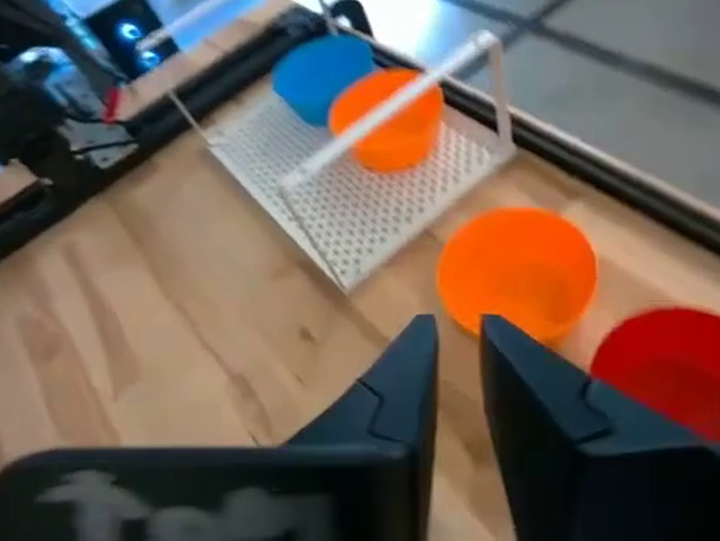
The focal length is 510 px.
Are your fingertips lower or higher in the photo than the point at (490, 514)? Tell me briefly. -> The fingertips are higher in the photo.
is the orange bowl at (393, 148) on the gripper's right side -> no
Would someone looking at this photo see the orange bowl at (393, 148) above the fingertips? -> Yes.
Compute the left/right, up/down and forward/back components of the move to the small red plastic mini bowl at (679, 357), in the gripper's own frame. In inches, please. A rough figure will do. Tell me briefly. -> Move 7 in right, 5 in down and 8 in forward.
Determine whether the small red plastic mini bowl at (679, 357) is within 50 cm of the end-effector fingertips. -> yes
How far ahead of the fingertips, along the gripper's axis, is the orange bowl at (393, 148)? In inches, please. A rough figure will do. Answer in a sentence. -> Depth-wise, along the approach, the orange bowl at (393, 148) lies in front of the fingers by 16 in.
